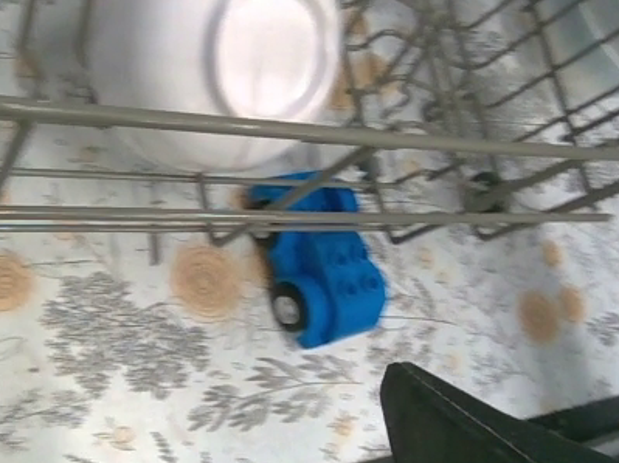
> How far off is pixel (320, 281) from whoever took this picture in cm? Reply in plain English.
Relative to the camera, pixel (320, 281) sits at a depth of 35 centimeters.
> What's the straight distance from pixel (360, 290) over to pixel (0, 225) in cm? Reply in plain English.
The vector from pixel (360, 290) to pixel (0, 225) has a length of 18 centimeters.
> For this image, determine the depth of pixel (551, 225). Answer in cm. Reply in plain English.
In camera coordinates, pixel (551, 225) has a depth of 54 centimeters.
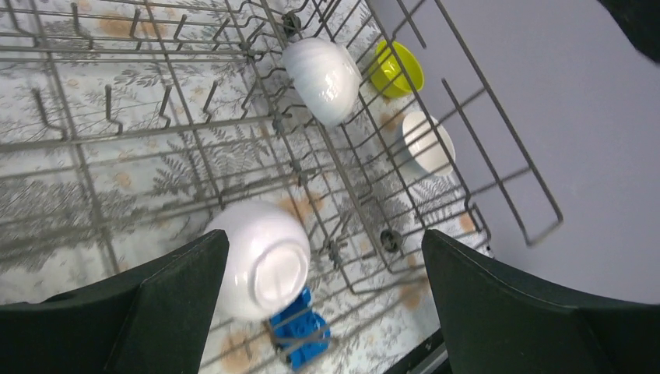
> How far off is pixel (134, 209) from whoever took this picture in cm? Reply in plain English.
Relative to the camera, pixel (134, 209) sits at a depth of 35 centimeters.
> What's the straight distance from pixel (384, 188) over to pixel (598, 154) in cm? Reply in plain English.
The vector from pixel (384, 188) to pixel (598, 154) has a length of 35 centimeters.
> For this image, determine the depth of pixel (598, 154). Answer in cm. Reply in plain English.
In camera coordinates, pixel (598, 154) has a depth of 54 centimeters.
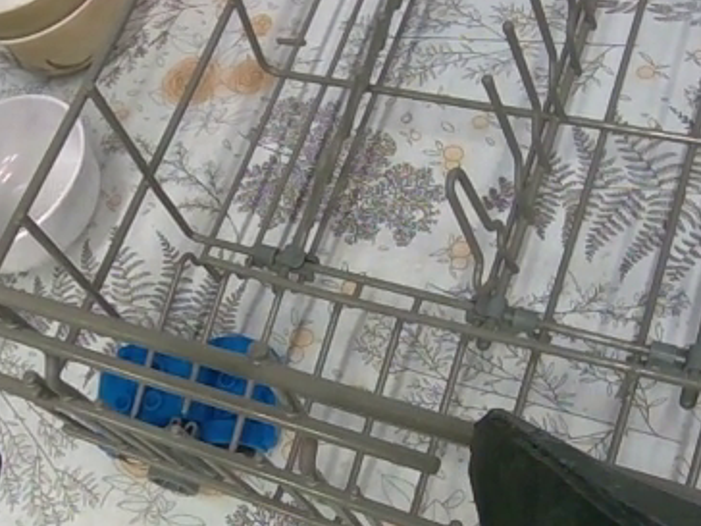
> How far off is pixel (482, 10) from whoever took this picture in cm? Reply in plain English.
Relative to the camera, pixel (482, 10) sits at a depth of 52 centimeters.
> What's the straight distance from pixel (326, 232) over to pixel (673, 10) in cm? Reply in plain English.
The vector from pixel (326, 232) to pixel (673, 10) has a length of 22 centimeters.
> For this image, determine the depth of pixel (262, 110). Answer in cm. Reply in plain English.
In camera coordinates, pixel (262, 110) has a depth of 51 centimeters.
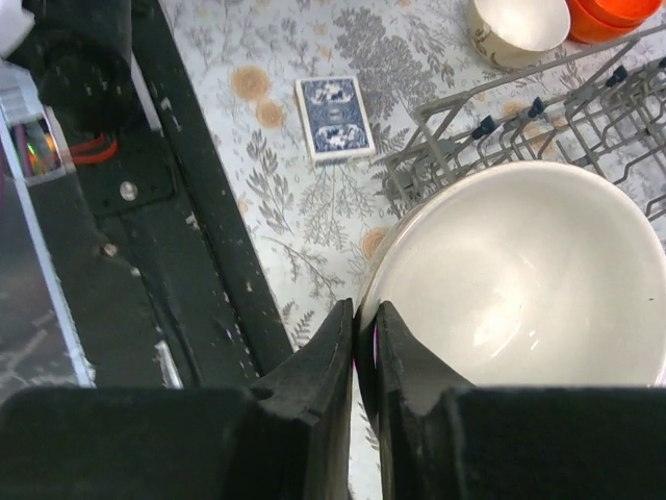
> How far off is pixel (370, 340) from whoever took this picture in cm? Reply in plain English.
Relative to the camera, pixel (370, 340) sits at a depth of 14 centimeters.
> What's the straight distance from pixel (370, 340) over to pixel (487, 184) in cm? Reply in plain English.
The vector from pixel (370, 340) to pixel (487, 184) has a length of 6 centimeters.
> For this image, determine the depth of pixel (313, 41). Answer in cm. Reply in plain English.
In camera coordinates, pixel (313, 41) has a depth of 49 centimeters.
